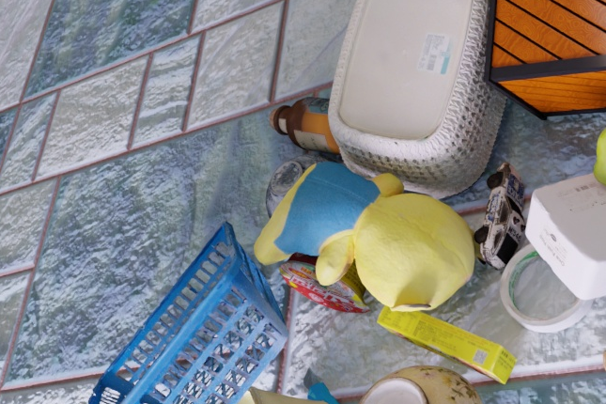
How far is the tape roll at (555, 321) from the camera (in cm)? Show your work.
Edge pixels: (512, 257), (580, 321)
Real span ~ 9.1 cm
Span in pixels = sqrt((580 - 512)**2 + (321 - 257)**2) = 93 px
Focal length ~ 860 px
Depth = focal length * real span / span in pixels = 860 * 9.1 / 93 = 84.2 cm
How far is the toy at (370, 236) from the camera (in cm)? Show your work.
Edge pixels: (276, 205), (472, 274)
Real span ~ 20.9 cm
Span in pixels = sqrt((472 - 276)**2 + (274 - 205)**2) = 208 px
Depth = focal length * real span / span in pixels = 860 * 20.9 / 208 = 86.4 cm
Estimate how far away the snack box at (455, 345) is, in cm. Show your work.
Edge pixels: (381, 310), (513, 369)
Real span ~ 14.4 cm
Span in pixels = sqrt((513 - 381)**2 + (369 - 310)**2) = 145 px
Depth = focal length * real span / span in pixels = 860 * 14.4 / 145 = 85.4 cm
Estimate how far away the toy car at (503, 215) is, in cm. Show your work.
Edge pixels: (510, 164), (485, 264)
Real span ~ 10.6 cm
Span in pixels = sqrt((510 - 485)**2 + (264 - 164)**2) = 103 px
Depth = focal length * real span / span in pixels = 860 * 10.6 / 103 = 88.5 cm
